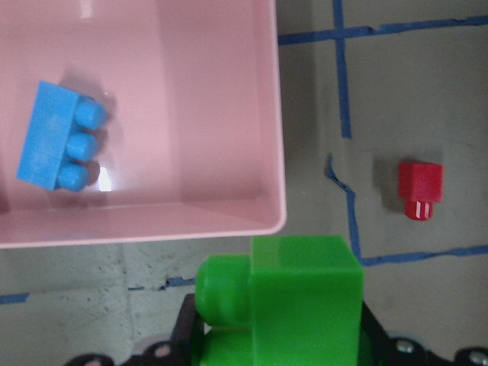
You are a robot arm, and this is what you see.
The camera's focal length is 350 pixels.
Input: Project the centers of the blue block @ x=58, y=142 and the red block @ x=419, y=178 onto the image's horizontal axis. Which end of the resulting interval, right or left, comes from the red block @ x=419, y=178? Format: JSON
Output: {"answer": "right"}
Input: In a frame centered on the blue block @ x=58, y=142 with image x pointing right, is the x coordinate of the red block @ x=419, y=178 positive or negative? Format: JSON
Output: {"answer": "positive"}
